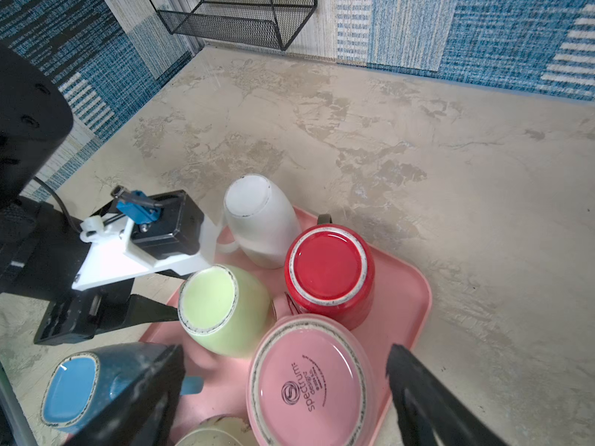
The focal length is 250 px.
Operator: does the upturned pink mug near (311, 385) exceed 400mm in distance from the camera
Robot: No
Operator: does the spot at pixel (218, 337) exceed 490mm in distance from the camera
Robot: No
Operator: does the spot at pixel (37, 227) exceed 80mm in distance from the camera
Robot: Yes
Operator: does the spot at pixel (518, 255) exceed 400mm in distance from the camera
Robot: No
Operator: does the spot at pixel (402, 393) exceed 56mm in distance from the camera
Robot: Yes
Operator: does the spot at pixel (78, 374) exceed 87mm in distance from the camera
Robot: Yes
